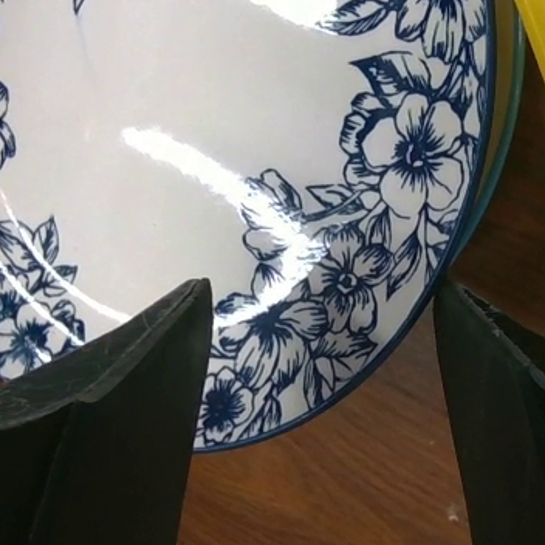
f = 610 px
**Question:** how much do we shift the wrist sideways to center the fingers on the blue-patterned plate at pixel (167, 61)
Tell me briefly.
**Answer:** Estimate: 0.047 m to the left.

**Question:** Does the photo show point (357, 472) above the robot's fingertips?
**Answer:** No.

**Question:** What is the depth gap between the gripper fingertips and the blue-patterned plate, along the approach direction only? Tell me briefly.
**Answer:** Approximately 0.072 m.

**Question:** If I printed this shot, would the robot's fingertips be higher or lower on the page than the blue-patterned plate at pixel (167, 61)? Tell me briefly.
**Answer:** The robot's fingertips are lower in the shot.

